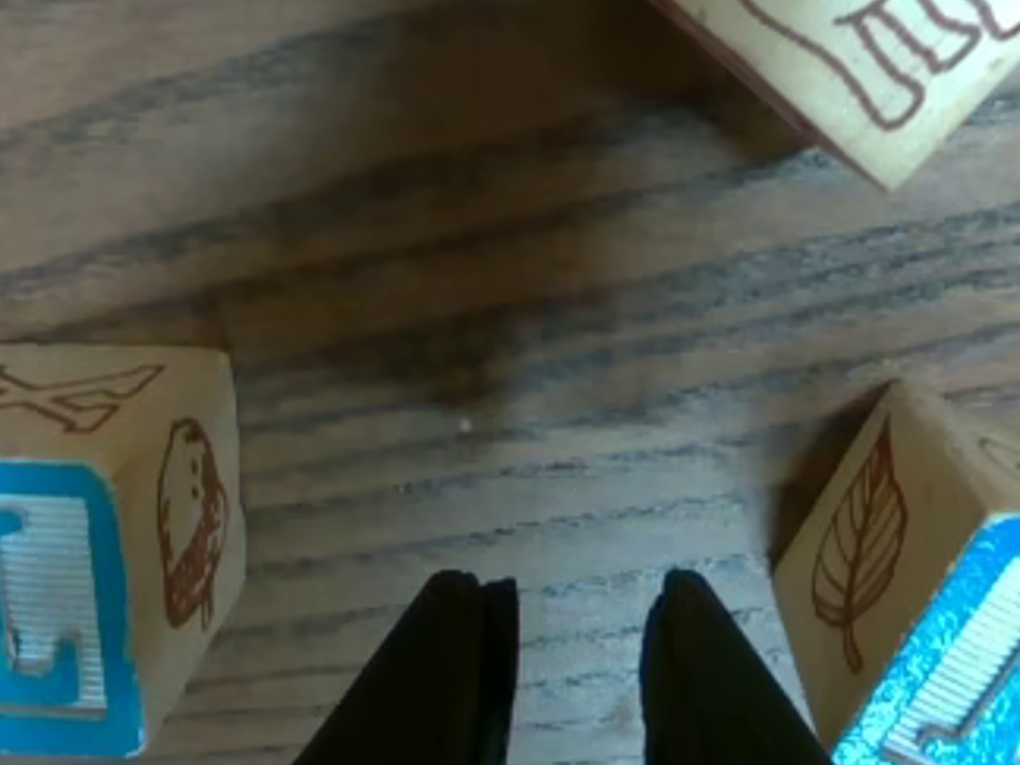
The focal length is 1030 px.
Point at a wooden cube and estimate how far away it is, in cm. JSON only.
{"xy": [20, 521], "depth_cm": 8.8}
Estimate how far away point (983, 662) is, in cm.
8.9
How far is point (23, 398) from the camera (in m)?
0.100
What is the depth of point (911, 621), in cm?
9.0
